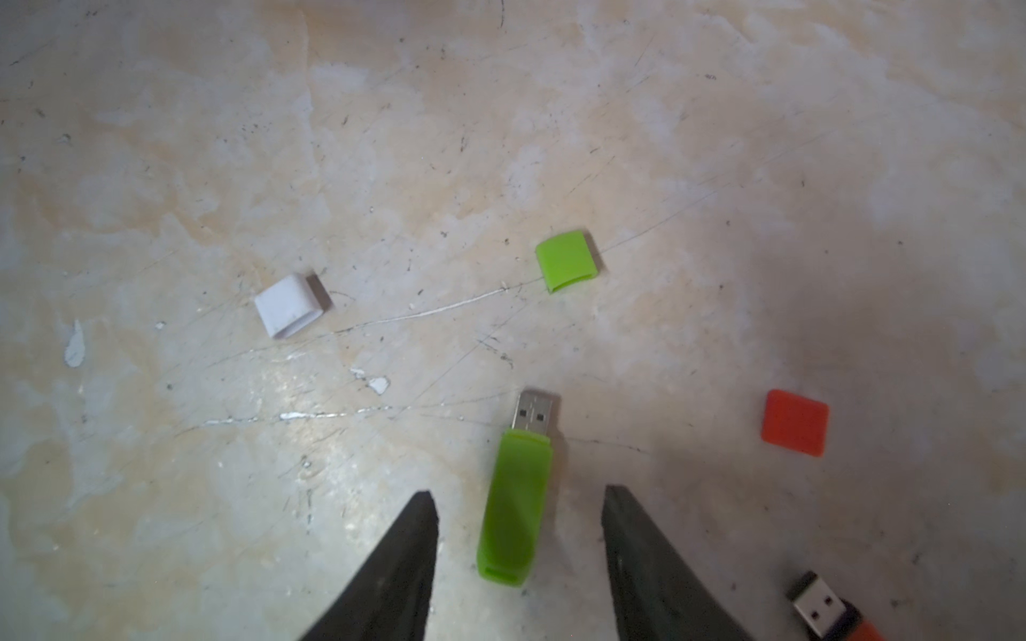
To push the green usb drive at pixel 516,500 away from the orange drive at pixel 826,610, should I put my hand on the right or left side of the green usb drive at pixel 516,500, as seen from the camera?
a) right b) left

a)

Suppose a gust pushed the orange drive at pixel 826,610 rightward in the camera's view. Would that bring it nearer to the green usb drive at pixel 516,500 side to side?
a) no b) yes

a)

